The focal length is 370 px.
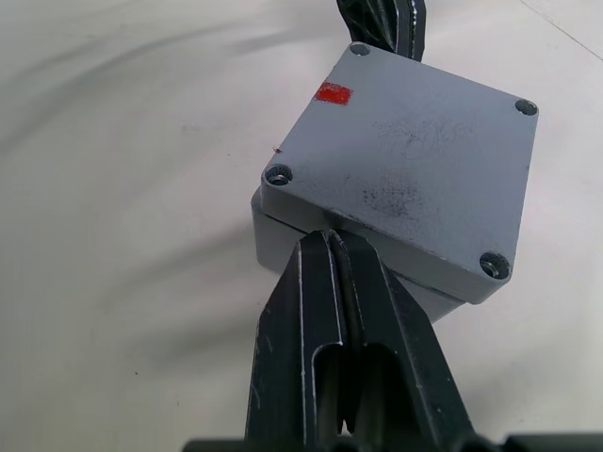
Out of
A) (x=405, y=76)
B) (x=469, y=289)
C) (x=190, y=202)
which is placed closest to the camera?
(x=469, y=289)

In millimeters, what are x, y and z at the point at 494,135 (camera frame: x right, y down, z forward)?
(58, -27, 110)

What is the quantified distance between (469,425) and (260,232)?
79mm

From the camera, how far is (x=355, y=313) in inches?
2.62

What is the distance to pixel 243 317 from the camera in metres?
0.14

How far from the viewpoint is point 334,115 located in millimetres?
110

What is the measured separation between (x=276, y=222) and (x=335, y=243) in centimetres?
2.4

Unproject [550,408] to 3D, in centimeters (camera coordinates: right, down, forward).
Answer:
(8.7, 6.4, 12.6)

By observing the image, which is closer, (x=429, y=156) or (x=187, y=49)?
(x=429, y=156)

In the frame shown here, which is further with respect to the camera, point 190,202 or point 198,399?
point 190,202

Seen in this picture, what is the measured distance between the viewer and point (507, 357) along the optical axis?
134 millimetres

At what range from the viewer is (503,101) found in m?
0.12

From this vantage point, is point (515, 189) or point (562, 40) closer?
point (515, 189)

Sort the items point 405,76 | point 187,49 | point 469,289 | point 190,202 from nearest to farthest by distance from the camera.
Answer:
point 469,289 < point 405,76 < point 190,202 < point 187,49

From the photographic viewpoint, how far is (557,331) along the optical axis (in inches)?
5.51

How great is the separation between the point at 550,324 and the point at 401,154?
0.10 meters

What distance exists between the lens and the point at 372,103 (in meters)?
0.11

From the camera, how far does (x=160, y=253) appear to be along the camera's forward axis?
0.488ft

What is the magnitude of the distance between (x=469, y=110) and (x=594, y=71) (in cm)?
19.0

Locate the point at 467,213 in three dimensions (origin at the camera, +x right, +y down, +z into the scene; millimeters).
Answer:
(43, -3, 95)

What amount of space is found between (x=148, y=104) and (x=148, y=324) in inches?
4.67

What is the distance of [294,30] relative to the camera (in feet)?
0.77

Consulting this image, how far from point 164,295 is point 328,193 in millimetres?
82
